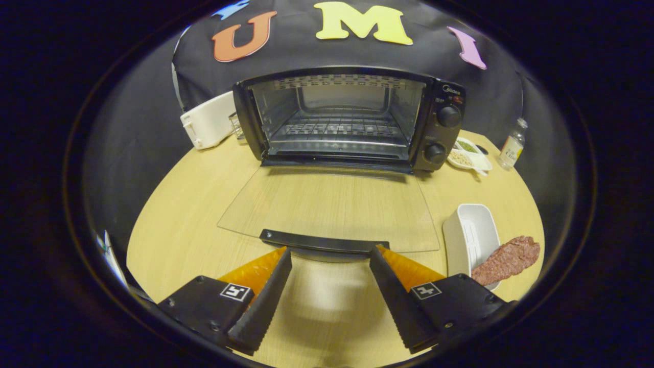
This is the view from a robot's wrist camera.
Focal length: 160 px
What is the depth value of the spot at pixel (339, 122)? about 356 millimetres
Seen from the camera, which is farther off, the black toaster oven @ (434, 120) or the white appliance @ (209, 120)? the white appliance
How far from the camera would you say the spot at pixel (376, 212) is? about 226 millimetres
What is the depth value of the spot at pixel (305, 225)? about 215 millimetres
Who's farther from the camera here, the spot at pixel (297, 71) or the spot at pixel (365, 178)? the spot at pixel (365, 178)
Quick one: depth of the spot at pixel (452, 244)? about 152 millimetres
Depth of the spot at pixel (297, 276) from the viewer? about 160 millimetres
